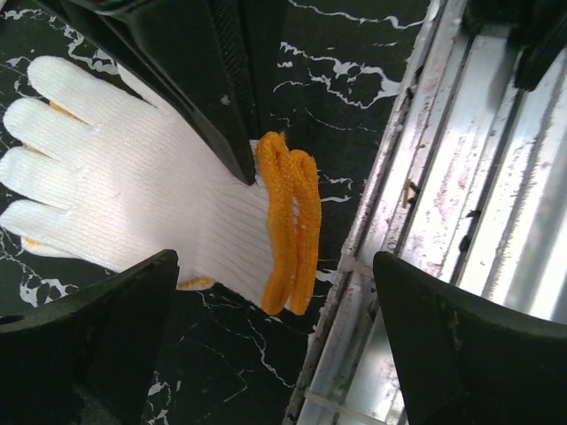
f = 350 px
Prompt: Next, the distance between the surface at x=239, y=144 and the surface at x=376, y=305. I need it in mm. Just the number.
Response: 108

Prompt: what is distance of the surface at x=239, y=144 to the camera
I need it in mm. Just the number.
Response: 128

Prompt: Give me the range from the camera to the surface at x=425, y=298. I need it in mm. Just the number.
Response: 97

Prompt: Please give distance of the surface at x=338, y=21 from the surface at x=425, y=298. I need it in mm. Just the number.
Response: 166

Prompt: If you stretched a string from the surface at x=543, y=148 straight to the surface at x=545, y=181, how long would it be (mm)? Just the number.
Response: 16

